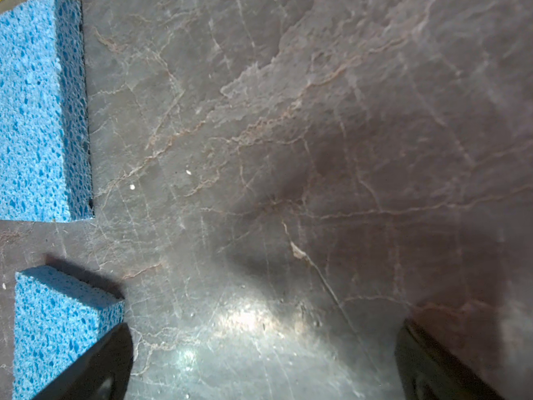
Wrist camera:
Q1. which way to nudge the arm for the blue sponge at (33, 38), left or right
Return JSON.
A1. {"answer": "left"}

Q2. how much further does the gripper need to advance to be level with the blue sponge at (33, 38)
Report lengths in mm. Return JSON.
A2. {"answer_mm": 112}

